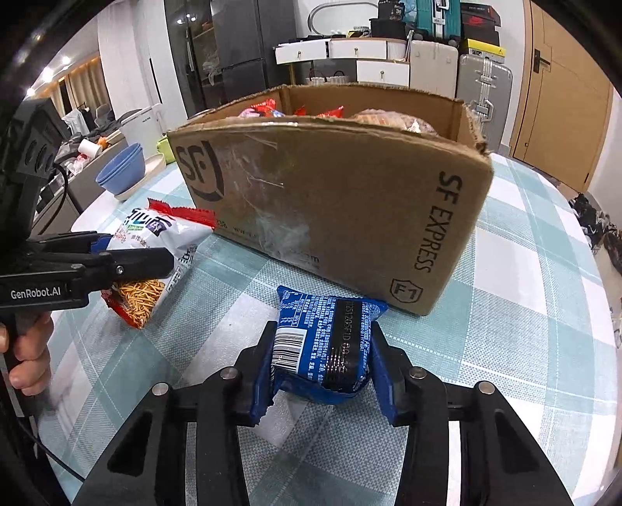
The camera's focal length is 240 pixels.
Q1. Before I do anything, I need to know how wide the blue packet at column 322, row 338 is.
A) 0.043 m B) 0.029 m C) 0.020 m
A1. A

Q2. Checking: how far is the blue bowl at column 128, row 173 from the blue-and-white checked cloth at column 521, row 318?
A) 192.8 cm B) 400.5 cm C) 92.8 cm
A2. C

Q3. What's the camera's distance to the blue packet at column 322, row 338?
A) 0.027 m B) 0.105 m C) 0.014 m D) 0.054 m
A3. B

